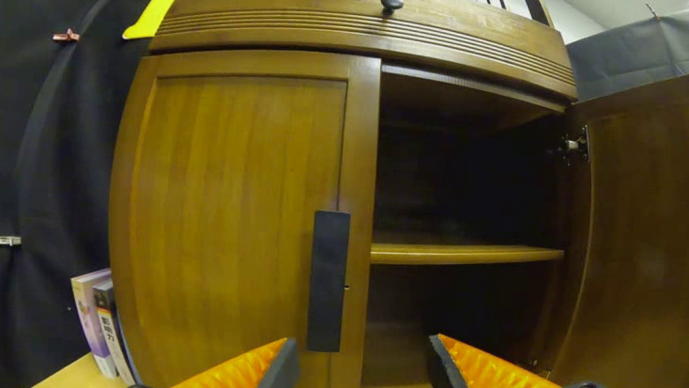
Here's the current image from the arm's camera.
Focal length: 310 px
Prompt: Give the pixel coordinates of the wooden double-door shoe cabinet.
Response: (x=363, y=35)

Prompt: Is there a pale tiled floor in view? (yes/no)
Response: no

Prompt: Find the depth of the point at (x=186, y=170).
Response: Depth: 10.8 inches.

